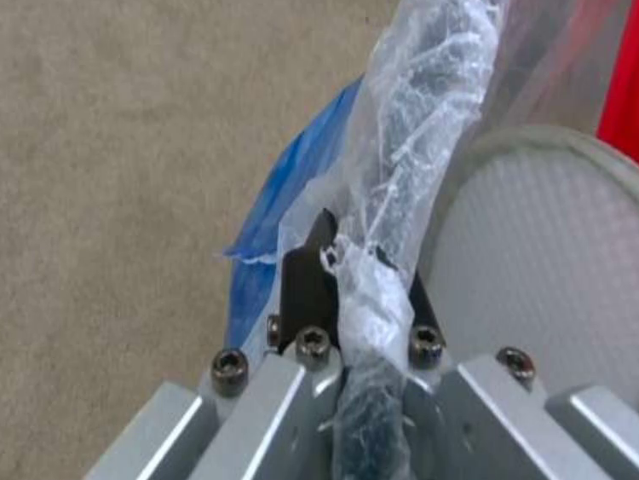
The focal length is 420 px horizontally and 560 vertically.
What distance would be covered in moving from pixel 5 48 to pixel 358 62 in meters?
0.453

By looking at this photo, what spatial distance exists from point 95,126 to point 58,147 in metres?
0.044

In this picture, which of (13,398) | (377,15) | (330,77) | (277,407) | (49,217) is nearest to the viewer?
(277,407)

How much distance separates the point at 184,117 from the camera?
512mm

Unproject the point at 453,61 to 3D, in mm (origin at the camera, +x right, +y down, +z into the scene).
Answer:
(34, -34, 106)

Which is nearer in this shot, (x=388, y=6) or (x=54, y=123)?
(x=54, y=123)

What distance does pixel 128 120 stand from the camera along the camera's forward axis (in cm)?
49.2

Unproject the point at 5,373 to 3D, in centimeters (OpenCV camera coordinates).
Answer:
(-28.5, 9.1, 36.3)

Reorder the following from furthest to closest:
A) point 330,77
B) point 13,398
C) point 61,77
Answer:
1. point 330,77
2. point 61,77
3. point 13,398

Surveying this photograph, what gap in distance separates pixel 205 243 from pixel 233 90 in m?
0.170

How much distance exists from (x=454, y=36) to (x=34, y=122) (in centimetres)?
50.8

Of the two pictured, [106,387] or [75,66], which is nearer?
[106,387]

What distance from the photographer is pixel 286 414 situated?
76 millimetres

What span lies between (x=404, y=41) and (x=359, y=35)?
55.4cm

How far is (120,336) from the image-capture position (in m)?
0.402

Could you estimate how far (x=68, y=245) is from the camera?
0.421m

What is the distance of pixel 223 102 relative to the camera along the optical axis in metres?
0.532

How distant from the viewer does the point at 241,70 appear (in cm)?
55.6

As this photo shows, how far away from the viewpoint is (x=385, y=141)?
112 mm

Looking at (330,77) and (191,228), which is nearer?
(191,228)

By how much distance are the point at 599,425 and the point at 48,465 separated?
0.406 m

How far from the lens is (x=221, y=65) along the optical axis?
1.809ft

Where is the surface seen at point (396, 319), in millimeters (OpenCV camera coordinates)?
(18, 14, 100)
